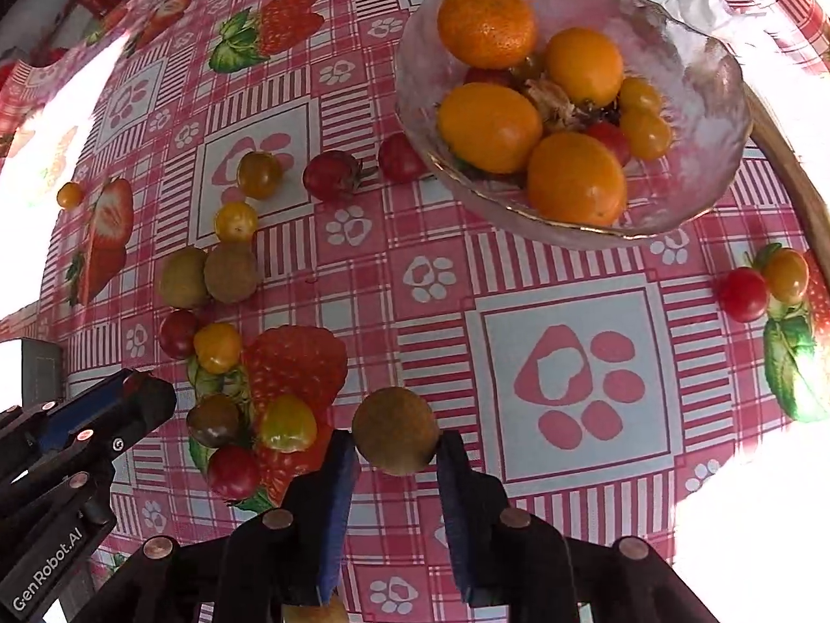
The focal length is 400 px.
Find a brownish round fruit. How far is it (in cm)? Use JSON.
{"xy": [394, 422], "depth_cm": 10.9}
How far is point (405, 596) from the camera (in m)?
0.136
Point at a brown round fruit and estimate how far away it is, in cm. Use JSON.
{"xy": [231, 273], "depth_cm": 15.1}
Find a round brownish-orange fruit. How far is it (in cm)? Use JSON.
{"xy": [488, 28], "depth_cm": 10.4}
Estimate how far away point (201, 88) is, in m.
0.199
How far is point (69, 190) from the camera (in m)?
0.207
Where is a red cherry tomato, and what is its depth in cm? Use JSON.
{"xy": [231, 467], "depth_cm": 14.2}
